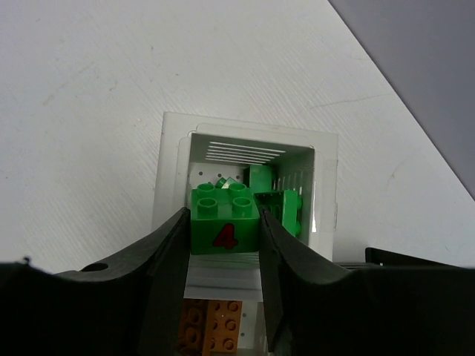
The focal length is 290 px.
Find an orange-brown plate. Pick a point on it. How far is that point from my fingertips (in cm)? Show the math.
Where the fingertips would meet: pixel (225, 214), depth ≈ 14.9 cm
Orange-brown plate: pixel (216, 326), depth ≈ 24.6 cm
Ahead = object depth - fingertip depth = 24.6 - 14.9 = 9.7 cm
Right of the fingertips ≈ -1.2 cm
Down from the fingertips ≈ 10.6 cm
Total distance = √(ahead² + right² + down²) = √(9.7² + (-1.2)² + 10.6²) = 14.4 cm
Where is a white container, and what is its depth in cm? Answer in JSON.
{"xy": [172, 170], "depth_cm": 16.3}
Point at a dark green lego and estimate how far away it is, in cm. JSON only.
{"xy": [224, 223], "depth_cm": 12.7}
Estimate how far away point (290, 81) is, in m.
0.318
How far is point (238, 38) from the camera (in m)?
0.313
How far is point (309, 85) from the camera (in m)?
0.321
